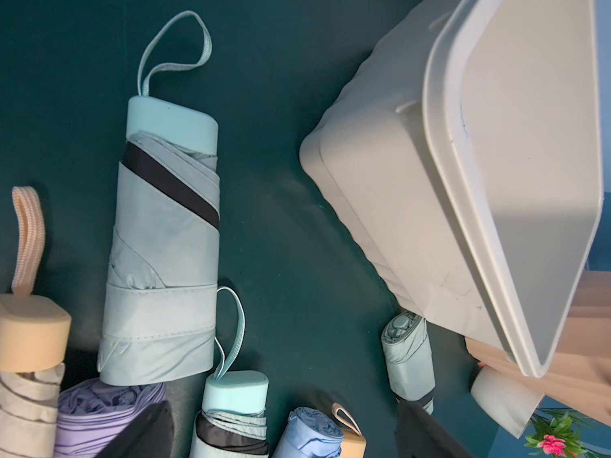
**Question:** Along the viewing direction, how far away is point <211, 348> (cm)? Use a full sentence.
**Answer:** Point <211, 348> sits 18.1 cm from the camera.

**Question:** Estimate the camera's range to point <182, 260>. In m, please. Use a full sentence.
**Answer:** Looking through the camera, point <182, 260> is about 0.160 m away.

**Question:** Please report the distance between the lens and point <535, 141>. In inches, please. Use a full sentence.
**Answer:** Point <535, 141> appears at a camera distance of 11.9 in.

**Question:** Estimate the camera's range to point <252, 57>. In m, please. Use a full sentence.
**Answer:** Point <252, 57> sits 0.214 m from the camera.

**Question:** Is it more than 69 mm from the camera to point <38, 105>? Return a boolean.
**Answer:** true

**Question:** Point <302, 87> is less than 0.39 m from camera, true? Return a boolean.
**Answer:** true

